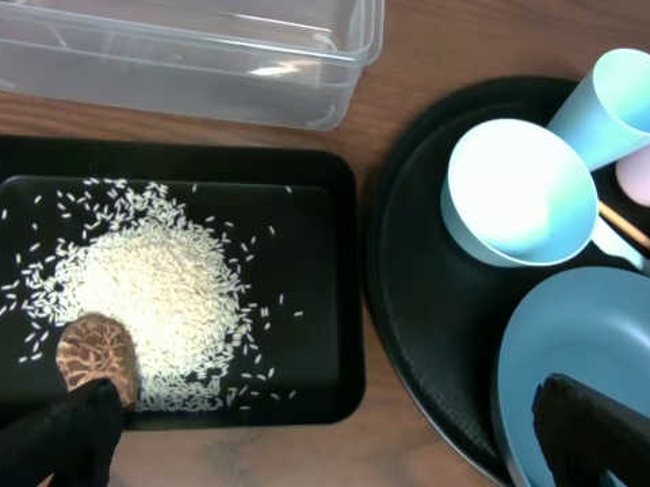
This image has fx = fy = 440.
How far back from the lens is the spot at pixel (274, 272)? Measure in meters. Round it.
Approximately 0.33m

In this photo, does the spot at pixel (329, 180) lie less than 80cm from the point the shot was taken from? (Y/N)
Y

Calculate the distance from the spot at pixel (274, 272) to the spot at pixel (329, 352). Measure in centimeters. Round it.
Approximately 7cm

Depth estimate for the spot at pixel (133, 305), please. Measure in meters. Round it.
Approximately 0.30m

